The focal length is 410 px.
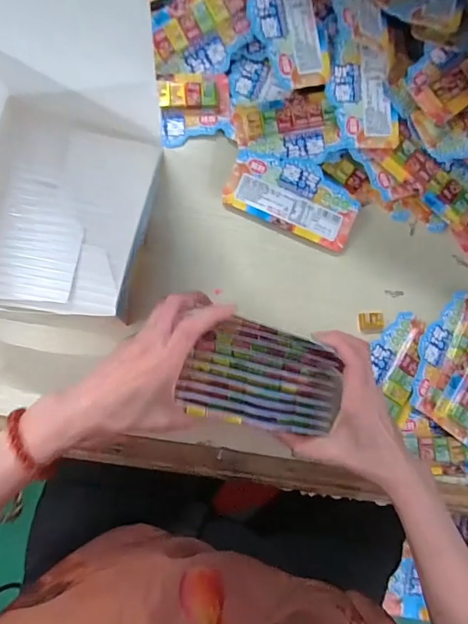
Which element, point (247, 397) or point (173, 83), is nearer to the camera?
point (247, 397)

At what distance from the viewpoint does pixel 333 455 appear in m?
0.36

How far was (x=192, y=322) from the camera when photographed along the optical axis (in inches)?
12.20

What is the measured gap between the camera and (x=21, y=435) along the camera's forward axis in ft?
0.97

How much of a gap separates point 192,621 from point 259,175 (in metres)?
0.40

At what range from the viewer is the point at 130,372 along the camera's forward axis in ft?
1.05

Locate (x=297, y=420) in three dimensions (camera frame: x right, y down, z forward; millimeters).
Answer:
(57, 97, 363)

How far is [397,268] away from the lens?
47.3 cm

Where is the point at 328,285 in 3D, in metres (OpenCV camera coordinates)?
(0.107, -0.030, 0.458)

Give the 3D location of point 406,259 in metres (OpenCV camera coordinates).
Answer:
(0.202, -0.061, 0.476)

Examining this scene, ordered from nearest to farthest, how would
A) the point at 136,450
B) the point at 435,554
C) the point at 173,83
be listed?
the point at 435,554
the point at 136,450
the point at 173,83

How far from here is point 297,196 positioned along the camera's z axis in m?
0.45

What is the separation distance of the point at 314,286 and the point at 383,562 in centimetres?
35.1

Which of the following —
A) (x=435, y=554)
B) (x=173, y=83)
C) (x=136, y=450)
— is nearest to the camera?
(x=435, y=554)

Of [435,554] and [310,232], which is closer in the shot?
[435,554]

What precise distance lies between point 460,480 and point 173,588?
346 millimetres

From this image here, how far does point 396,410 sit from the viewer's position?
438 millimetres

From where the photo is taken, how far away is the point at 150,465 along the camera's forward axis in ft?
1.29

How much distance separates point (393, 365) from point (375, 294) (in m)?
0.08

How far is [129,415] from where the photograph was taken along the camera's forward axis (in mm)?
315

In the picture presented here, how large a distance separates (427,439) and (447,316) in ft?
0.45

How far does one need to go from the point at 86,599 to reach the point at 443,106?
510 millimetres

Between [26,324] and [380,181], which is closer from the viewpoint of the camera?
[26,324]
